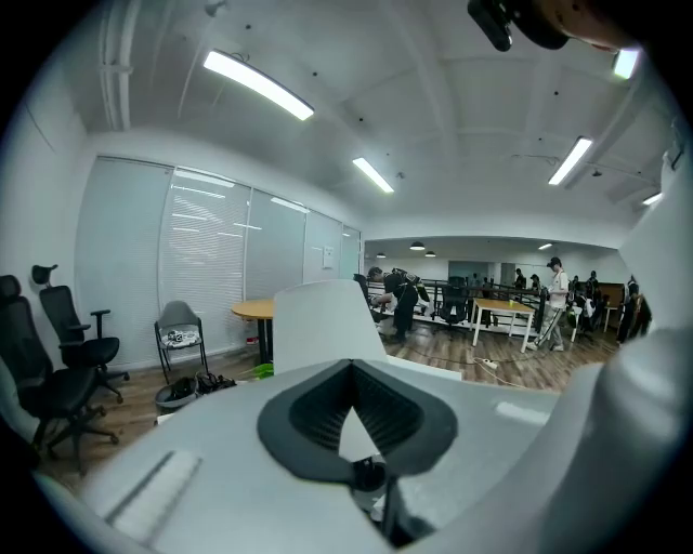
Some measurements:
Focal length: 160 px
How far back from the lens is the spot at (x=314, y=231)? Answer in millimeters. 2973 millimeters
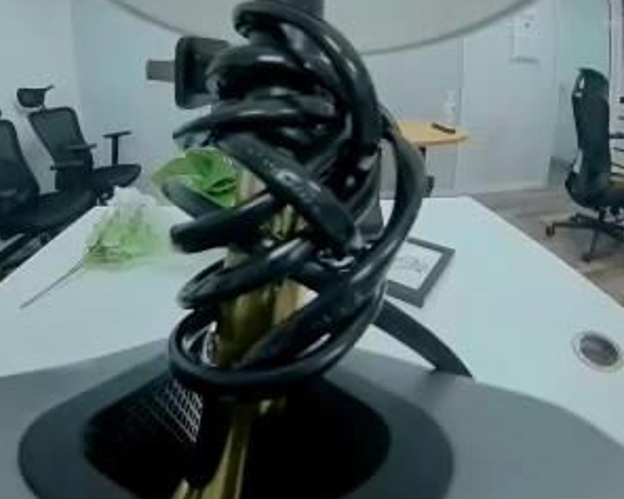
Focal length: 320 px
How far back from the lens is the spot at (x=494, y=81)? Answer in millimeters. 2298 millimeters
